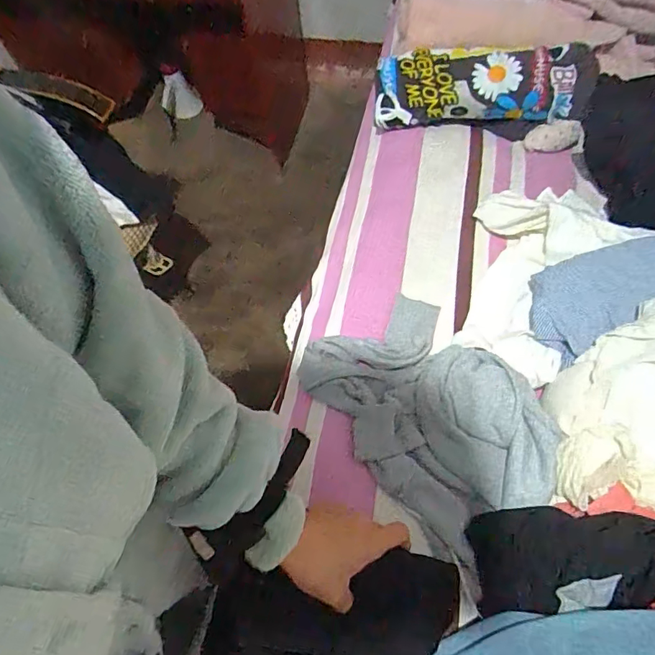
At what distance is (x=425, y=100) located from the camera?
878 mm

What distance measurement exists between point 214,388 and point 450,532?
1.201 ft

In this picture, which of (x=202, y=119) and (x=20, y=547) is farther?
(x=202, y=119)

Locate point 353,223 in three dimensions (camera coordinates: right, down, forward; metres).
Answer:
(0.048, -0.195, 0.919)

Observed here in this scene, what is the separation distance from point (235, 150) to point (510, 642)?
1712 millimetres

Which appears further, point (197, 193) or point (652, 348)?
point (197, 193)

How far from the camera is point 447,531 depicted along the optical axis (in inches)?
22.79

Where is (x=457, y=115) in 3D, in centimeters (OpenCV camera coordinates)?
(23.5, -38.3, 88.5)

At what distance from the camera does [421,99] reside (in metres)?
0.884

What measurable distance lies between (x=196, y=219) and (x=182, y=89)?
46.8cm

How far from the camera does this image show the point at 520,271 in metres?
0.760

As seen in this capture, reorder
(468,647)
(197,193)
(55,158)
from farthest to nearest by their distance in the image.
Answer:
(197,193) → (468,647) → (55,158)

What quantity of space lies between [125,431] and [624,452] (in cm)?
50.2

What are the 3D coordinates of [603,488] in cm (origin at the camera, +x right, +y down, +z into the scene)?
(30.1, 17.6, 53.6)

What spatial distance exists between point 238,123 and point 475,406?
59.54 inches

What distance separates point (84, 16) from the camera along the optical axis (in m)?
1.364

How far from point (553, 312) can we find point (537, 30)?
2.194ft

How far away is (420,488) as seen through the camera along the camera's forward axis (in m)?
0.602

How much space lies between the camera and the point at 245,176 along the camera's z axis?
190.5 centimetres

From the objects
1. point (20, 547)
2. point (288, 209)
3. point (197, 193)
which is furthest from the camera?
point (288, 209)

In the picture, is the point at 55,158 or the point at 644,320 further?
the point at 644,320

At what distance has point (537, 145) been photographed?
0.899m

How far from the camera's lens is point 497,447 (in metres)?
0.586
